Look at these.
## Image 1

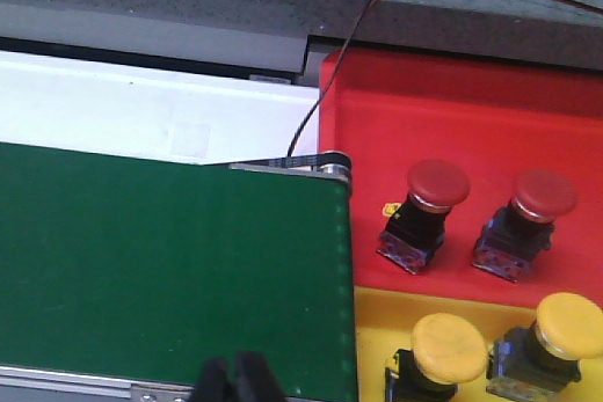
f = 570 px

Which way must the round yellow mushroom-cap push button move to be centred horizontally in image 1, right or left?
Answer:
left
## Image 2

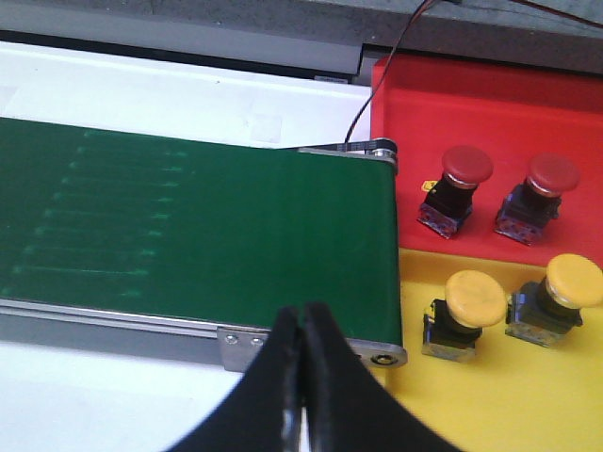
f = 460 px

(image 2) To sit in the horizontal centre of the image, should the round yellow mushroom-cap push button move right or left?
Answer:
left
